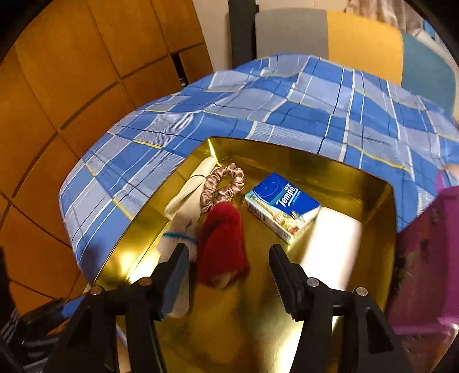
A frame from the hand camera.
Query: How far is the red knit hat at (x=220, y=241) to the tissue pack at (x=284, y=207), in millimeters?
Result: 75 millimeters
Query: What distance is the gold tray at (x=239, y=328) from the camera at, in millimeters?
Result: 147 millimeters
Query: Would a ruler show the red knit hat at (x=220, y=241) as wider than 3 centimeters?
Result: yes
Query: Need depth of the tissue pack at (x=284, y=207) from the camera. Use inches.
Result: 7.1 inches
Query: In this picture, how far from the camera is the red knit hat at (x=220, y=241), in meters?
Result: 0.168 meters
